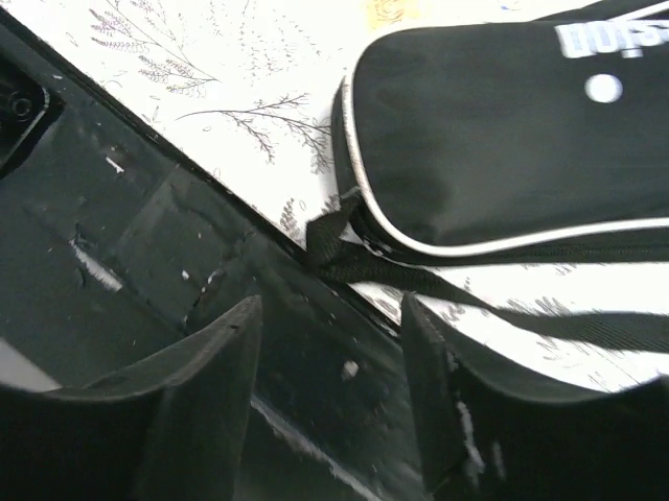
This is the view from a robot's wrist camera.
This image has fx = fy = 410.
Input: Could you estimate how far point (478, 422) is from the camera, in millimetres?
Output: roughly 70mm
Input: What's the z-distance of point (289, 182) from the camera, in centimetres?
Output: roughly 19.1cm
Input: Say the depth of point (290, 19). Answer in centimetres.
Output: roughly 19.3cm
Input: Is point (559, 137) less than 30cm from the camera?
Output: yes
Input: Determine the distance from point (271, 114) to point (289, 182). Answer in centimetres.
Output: roughly 3.3cm
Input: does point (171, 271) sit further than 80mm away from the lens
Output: yes
